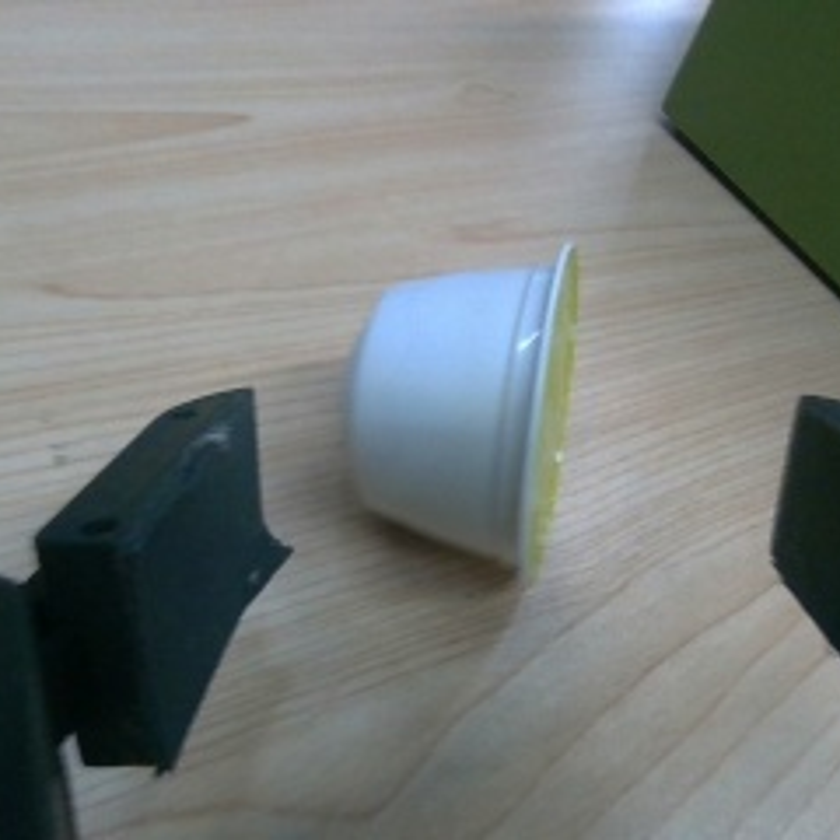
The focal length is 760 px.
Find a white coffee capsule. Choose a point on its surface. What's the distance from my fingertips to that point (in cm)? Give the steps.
Where the fingertips would meet: pixel (516, 471), depth: about 11.4 cm
White coffee capsule: pixel (463, 421), depth: about 10.4 cm
Ahead = object depth - fingertip depth = 10.4 - 11.4 = -1.0 cm
Right of the fingertips: about -0.8 cm
Down from the fingertips: about -0.7 cm
Straight-line distance = sqrt(ahead^2 + right^2 + down^2) = sqrt((-1.0)^2 + (-0.8)^2 + (-0.7)^2) = 1.5 cm
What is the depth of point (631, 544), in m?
0.14
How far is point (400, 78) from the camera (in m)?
0.22
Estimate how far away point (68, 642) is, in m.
0.07
